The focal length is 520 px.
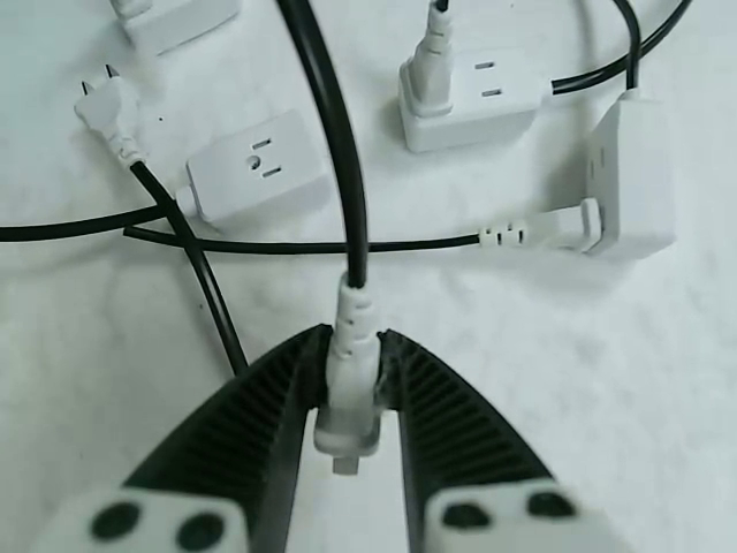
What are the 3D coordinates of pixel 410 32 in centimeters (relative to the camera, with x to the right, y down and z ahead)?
(2.0, -9.6, 21.5)

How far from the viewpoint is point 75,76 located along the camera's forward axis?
223 mm

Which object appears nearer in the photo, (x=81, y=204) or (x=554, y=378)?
(x=554, y=378)

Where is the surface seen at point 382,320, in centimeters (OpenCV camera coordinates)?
(0.7, 1.8, 18.4)

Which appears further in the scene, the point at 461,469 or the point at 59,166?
the point at 59,166

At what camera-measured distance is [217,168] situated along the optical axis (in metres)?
0.184

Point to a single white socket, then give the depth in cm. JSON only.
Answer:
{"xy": [248, 160], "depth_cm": 18.5}

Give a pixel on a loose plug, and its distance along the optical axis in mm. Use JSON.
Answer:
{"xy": [104, 108], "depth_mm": 208}

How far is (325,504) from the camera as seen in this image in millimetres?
169

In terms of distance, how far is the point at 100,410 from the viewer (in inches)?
7.20

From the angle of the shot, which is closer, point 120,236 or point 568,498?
point 568,498

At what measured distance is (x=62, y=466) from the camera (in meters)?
0.179

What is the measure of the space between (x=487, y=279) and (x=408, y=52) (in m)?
0.099

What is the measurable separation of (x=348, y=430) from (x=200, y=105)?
15.1 centimetres

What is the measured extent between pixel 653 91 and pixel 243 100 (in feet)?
0.522

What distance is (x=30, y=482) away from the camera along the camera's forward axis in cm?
17.8

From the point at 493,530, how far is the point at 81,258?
0.182 metres

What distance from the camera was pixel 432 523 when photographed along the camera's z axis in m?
0.073

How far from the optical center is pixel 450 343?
17.9 cm

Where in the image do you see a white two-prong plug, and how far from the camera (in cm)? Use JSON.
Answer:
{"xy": [349, 368], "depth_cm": 11.8}
